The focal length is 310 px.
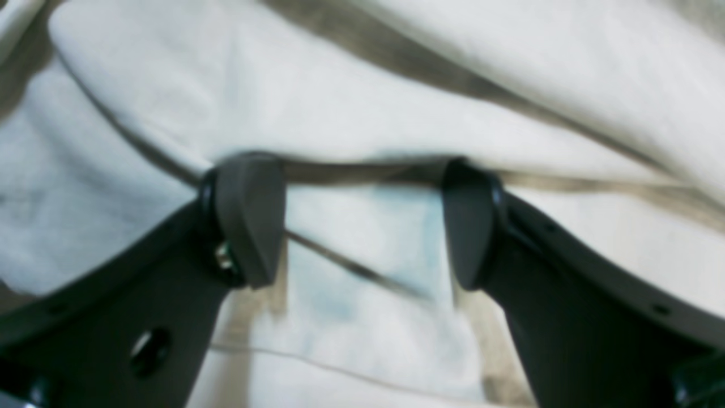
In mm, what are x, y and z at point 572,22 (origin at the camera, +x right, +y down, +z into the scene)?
(77, -67, 113)

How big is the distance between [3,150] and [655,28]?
0.238 meters

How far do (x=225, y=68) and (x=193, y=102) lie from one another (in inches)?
0.62

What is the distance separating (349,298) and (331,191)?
38 millimetres

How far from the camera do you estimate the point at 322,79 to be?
10.3 centimetres

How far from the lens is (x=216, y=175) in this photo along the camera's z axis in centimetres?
7.8

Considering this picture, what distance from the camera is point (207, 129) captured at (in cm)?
10.3

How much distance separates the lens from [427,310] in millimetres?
110

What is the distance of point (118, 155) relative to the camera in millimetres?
105

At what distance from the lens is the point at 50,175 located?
107 mm

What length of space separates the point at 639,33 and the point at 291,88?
0.421ft

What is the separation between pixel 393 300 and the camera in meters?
0.110

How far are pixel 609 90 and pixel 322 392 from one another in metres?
0.148

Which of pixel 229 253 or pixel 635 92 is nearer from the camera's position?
pixel 229 253

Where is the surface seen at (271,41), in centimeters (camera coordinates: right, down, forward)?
(-3.0, -5.4, 10.3)

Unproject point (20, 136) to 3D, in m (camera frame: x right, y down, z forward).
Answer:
(-0.120, -0.024, 0.107)

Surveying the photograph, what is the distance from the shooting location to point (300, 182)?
10.7 centimetres

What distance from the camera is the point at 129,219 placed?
10.8 centimetres

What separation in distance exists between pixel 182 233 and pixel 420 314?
8.0cm
